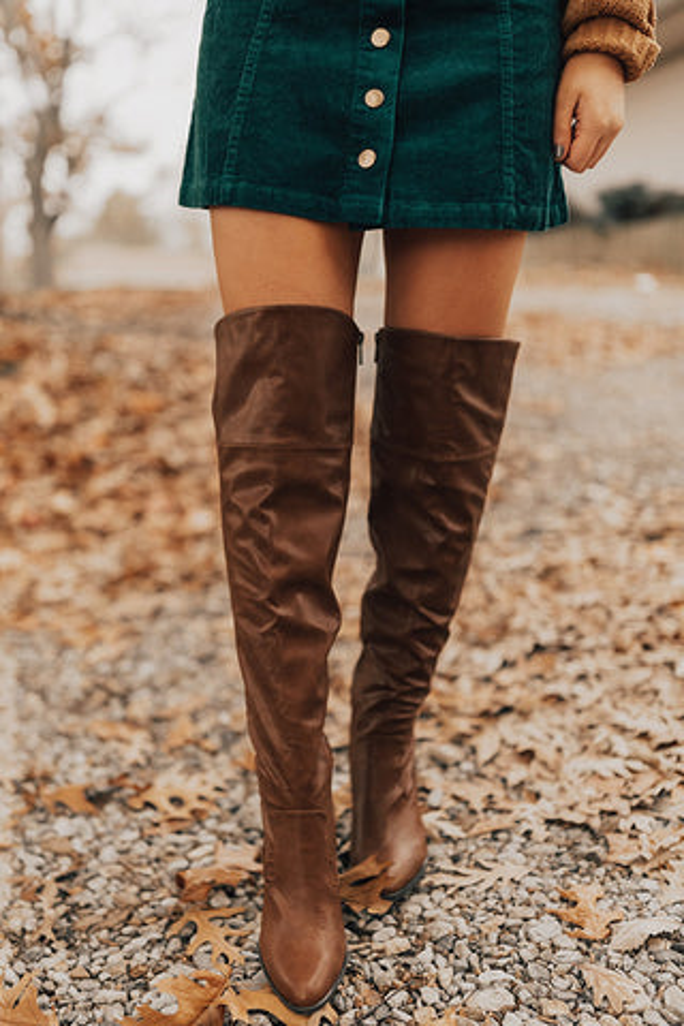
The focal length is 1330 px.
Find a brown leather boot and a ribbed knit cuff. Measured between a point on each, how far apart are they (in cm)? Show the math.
Brown leather boot: pixel (289, 605), depth ≈ 132.1 cm
Ribbed knit cuff: pixel (614, 43), depth ≈ 126.2 cm
Difference across the image ≈ 62.1 cm
Depth difference = 132.1 − 126.2 = 5.9 cm
Distance = √(difference across the image² + depth difference²) = √(62.1² + 5.9²) = 62.4 cm
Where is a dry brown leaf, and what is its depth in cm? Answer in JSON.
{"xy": [482, 875], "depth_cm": 153.3}
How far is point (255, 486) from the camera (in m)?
1.302
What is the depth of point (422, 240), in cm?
133.7
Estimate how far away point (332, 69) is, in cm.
123.9
